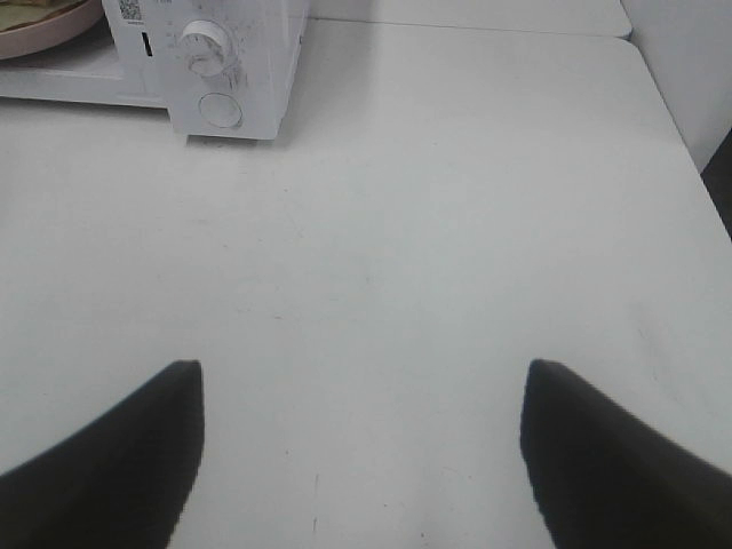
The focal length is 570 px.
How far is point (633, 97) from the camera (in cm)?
61.2
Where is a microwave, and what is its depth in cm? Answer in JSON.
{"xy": [214, 62], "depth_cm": 44.0}
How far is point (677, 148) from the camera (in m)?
0.561
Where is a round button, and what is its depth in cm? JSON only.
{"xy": [220, 109], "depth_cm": 49.4}
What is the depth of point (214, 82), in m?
0.474
